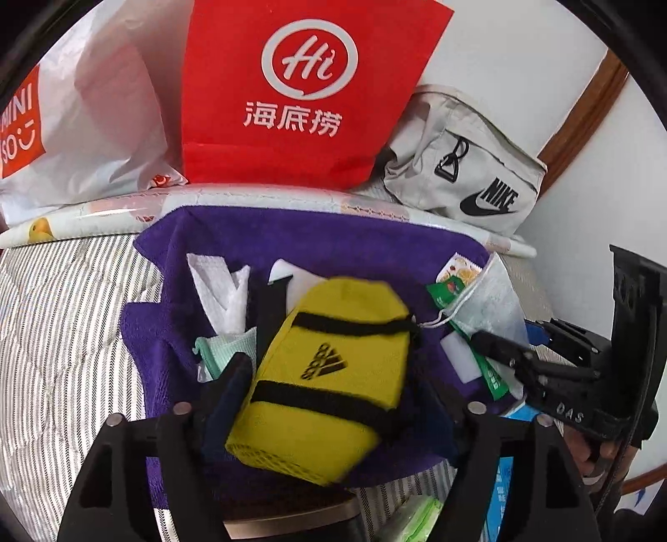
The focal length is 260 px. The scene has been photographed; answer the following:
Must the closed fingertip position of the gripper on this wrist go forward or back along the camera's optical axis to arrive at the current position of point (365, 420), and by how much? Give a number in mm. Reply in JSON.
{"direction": "back", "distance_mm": 36}

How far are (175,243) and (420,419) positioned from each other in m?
0.183

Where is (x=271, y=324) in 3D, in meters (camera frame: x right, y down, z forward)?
(-0.037, 0.023, 0.160)

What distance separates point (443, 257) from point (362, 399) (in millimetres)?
239

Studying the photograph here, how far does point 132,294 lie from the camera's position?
16.3 cm

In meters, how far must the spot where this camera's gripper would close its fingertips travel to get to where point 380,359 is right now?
0.028

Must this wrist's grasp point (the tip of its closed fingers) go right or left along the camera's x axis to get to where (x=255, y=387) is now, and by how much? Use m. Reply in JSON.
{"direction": "left", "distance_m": 0.032}

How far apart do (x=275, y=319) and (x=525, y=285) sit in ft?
1.492

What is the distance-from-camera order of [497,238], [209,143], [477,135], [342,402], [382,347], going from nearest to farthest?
[342,402] < [382,347] < [209,143] < [477,135] < [497,238]

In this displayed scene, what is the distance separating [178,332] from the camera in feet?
0.423

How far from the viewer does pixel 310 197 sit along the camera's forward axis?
231 millimetres

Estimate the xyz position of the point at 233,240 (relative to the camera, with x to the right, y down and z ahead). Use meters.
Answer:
(-0.078, -0.040, 0.197)

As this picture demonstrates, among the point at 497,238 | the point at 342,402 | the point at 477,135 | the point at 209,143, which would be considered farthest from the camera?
the point at 497,238

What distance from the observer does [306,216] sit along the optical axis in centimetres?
21.8

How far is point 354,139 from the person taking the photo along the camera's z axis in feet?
0.804

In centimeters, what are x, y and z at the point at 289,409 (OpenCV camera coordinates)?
(-1.6, 4.8, 9.4)

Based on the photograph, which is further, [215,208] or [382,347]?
[215,208]

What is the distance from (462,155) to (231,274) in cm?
30.8

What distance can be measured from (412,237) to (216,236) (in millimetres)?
196

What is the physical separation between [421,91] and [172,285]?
33.6cm

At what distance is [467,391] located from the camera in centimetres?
20.1

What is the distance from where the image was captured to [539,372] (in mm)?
116

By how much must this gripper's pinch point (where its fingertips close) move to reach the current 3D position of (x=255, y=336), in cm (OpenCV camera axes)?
(-4.6, -0.5, 2.3)

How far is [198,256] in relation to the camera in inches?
6.37

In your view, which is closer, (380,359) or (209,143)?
(380,359)

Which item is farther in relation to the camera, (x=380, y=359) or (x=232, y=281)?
(x=232, y=281)

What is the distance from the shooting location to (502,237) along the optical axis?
1.175 ft
